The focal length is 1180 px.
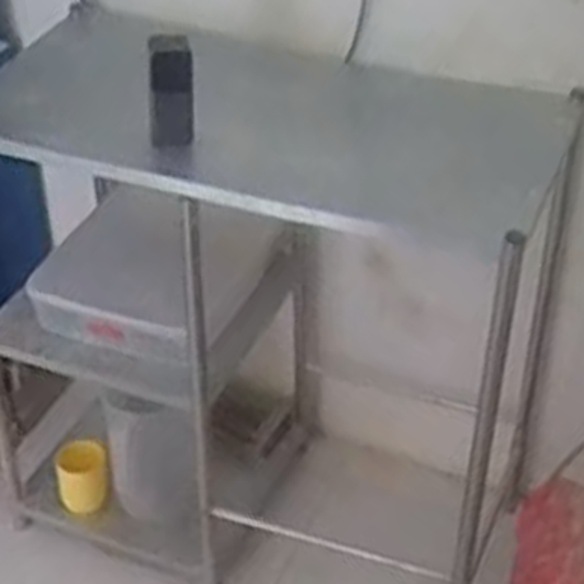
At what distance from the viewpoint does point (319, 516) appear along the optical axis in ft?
6.65

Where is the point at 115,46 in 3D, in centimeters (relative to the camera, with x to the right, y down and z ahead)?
(-24.5, -34.1, 164.7)

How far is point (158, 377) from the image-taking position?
1.66 metres

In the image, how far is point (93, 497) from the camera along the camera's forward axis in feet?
6.23

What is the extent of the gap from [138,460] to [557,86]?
83.6 cm

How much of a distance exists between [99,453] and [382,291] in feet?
1.69

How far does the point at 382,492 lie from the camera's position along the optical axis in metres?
2.10

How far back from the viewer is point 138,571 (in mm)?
1902

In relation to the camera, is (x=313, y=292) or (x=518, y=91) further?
(x=313, y=292)

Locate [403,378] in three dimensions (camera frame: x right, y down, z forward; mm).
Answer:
(184, 145, 1963)

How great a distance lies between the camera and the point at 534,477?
6.323 feet

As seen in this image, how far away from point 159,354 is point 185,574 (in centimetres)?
43.1

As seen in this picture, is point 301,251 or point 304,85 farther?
point 301,251

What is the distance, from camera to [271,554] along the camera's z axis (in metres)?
1.79

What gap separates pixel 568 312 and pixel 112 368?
0.69 meters

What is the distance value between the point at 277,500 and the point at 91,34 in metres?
0.83

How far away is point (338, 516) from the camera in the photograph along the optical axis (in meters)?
2.04

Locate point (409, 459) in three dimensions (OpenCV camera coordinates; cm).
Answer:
(20.3, 29.1, 205.5)

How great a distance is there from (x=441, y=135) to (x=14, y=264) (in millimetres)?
776

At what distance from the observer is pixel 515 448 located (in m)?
1.90

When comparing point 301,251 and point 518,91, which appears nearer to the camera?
point 518,91
